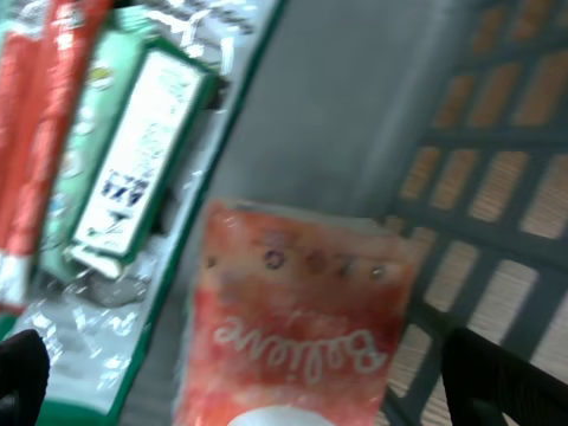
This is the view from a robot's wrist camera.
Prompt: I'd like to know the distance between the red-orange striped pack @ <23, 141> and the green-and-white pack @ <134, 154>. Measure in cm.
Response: 4.2

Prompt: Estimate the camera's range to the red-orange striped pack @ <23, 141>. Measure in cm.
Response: 13.8

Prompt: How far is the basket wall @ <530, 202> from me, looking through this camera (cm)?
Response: 13.0

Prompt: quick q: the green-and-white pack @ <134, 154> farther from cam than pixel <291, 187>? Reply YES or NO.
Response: NO.

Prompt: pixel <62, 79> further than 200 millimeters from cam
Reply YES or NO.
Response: NO.

